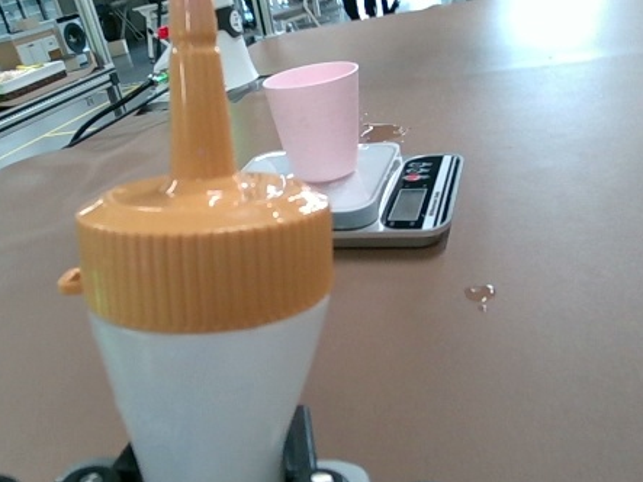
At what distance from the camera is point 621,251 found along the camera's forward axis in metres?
0.373

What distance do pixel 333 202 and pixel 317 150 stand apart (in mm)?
46

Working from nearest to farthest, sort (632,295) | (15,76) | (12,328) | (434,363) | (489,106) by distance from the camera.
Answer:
(434,363) < (632,295) < (12,328) < (489,106) < (15,76)

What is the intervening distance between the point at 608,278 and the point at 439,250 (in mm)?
108

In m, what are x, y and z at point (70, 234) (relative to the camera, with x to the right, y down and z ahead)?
(-0.263, -0.007, 0.565)

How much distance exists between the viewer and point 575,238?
1.299 feet

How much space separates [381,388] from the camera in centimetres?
29.9

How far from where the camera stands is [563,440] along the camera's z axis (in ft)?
0.834

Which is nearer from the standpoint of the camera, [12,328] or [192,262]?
[192,262]

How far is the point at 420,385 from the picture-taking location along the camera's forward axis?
0.297 meters

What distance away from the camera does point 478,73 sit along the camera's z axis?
82.4 cm

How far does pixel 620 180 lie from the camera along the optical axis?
1.506ft

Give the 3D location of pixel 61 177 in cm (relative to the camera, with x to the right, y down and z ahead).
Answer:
(-36.3, -8.8, 75.2)

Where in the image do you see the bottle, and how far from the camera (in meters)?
[206, 318], 0.094 meters

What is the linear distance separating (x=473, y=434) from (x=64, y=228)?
1.570 ft

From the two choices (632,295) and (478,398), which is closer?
(478,398)

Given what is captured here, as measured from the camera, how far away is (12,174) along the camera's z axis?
0.816m

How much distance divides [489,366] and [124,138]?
0.751 m
